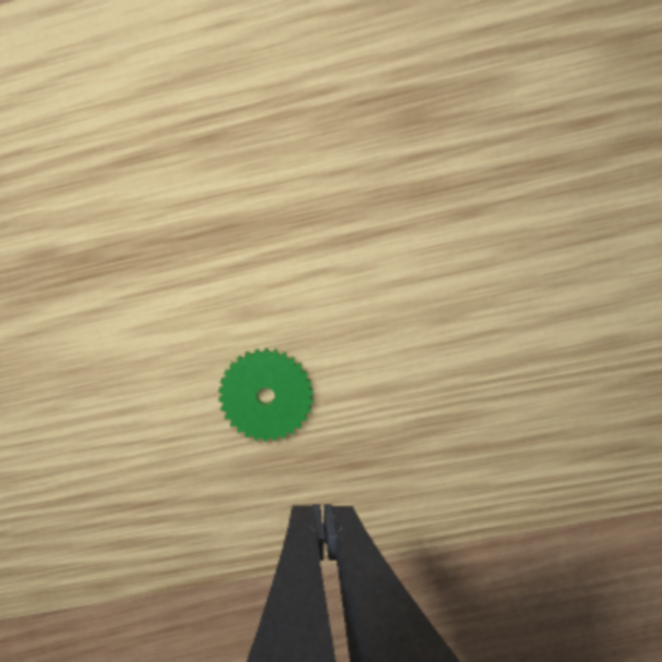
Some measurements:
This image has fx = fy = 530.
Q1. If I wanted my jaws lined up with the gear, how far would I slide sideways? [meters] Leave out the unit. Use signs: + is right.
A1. -0.026

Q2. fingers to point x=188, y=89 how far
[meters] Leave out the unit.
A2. 0.245

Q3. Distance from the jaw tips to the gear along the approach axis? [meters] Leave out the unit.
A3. 0.171

